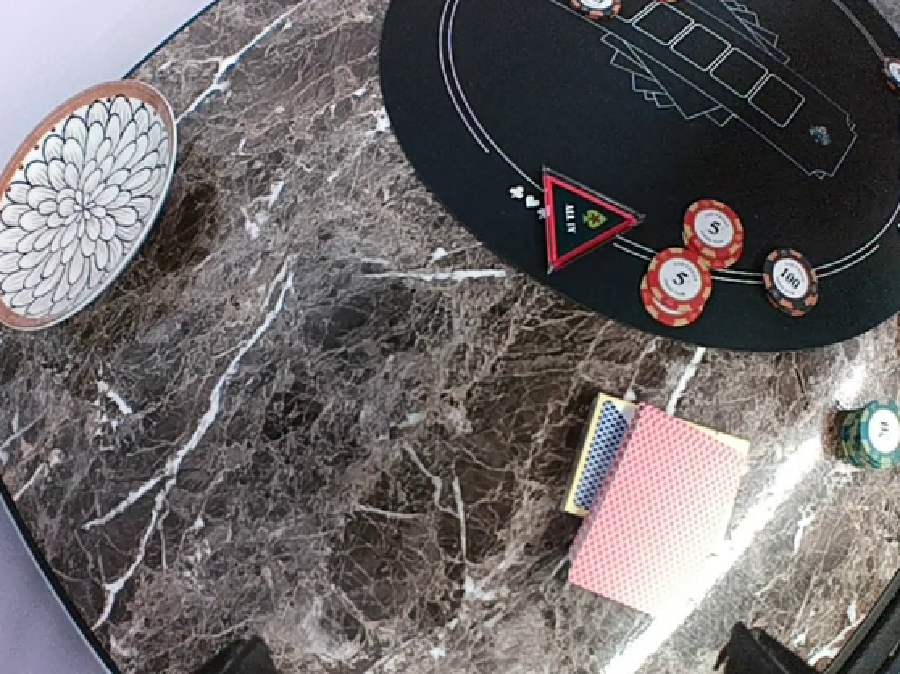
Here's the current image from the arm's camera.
Q1. A hand reaching in from which edge of the photo is more likely to knock the yellow-edged box at (595, 458), right or left?
A1. right

Q2. To push the yellow-edged box at (595, 458) off the farther of the photo's left and right edges, which side of it do I poke, right or left?
A2. right

